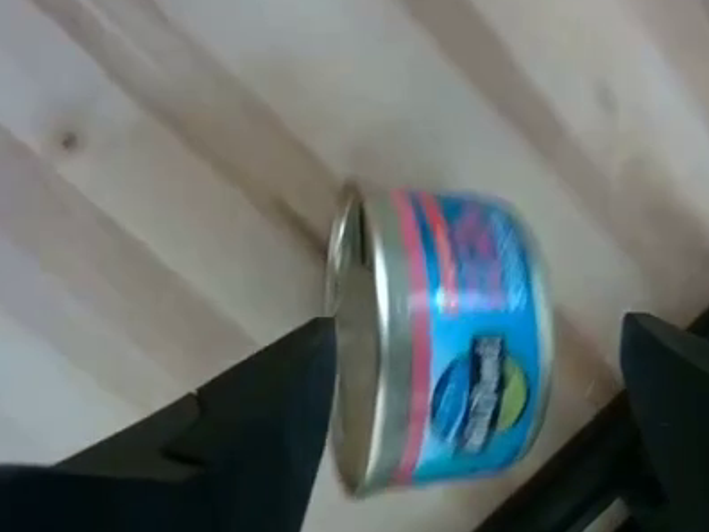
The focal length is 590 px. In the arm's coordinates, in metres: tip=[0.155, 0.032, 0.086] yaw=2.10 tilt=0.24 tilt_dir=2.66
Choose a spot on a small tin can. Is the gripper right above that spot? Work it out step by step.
Small tin can: at (439, 341)
Going straight down, the gripper lands at: (473, 319)
Offset right in the image ≈ -0.008 m
Offset up in the image ≈ -0.004 m
Image right, in the arm's axes = (cos(yaw), sin(yaw)) = (cos(2.10), sin(2.10)) = (-0.505, 0.863)
Image up, in the arm's axes = (-sin(yaw), cos(yaw)) = (-0.863, -0.505)
Move = offset right * image right + offset up * image up = -0.008 * (-0.505, 0.863) + (-0.004) * (-0.863, -0.505) = (0.007, -0.005) m
New position = tip + move = (0.155, 0.032) + (0.007, -0.005) = (0.162, 0.027) m
Length of the move = sqrt(0.007^2 + (-0.005)^2) = 0.009 m
Lined up (within 0.02 m)? 0.009 < 0.02, so yes
